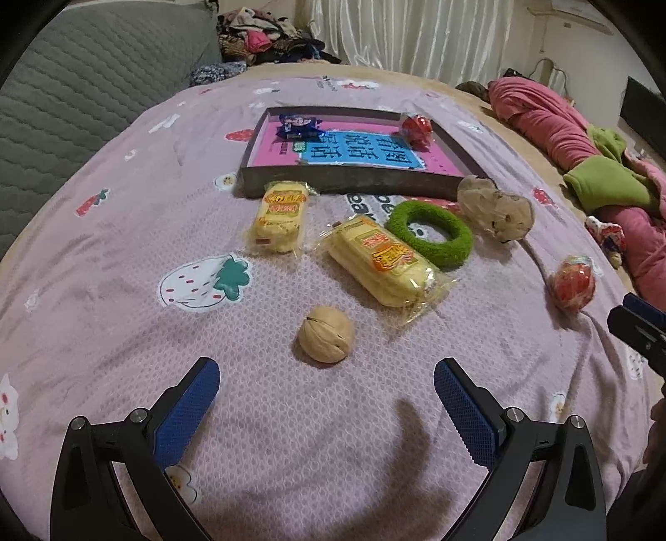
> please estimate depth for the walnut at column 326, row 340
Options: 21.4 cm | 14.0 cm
14.0 cm
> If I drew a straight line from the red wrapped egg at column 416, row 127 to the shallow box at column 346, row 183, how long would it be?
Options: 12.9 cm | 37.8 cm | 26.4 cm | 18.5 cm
18.5 cm
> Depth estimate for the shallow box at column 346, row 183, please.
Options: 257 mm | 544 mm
257 mm
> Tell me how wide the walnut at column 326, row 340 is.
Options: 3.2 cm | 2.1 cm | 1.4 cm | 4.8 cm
3.2 cm
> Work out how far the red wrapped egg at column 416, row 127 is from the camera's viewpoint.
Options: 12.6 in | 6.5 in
12.6 in
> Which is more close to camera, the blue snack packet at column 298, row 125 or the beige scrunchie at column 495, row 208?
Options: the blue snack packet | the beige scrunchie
the beige scrunchie
